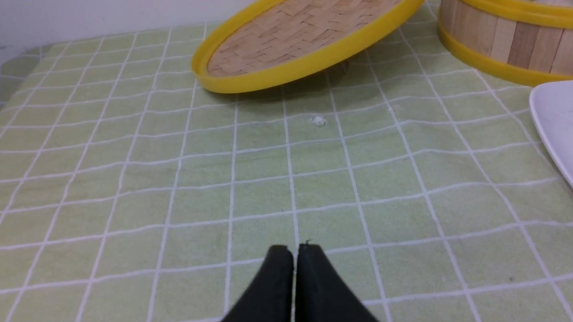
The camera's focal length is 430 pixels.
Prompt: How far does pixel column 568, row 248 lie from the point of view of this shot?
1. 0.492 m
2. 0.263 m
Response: 2

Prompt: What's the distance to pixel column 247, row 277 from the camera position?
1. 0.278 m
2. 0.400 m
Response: 1

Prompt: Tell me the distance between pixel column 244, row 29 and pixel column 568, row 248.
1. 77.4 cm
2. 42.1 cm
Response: 2

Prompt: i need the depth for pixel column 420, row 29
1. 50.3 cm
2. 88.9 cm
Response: 1

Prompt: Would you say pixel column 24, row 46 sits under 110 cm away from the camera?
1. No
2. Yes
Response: 2

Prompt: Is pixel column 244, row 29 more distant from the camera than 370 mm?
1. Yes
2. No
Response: 1

